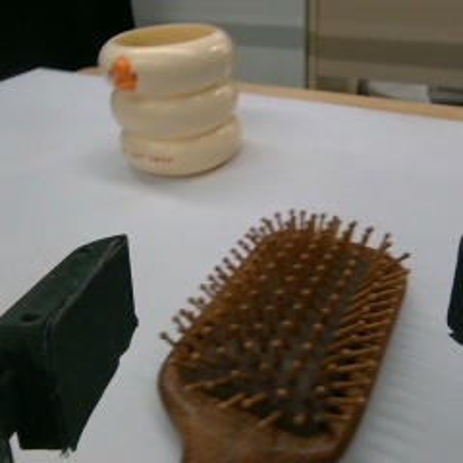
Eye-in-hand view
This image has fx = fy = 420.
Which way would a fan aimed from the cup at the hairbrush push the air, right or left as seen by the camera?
right

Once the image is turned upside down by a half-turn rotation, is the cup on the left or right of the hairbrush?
right

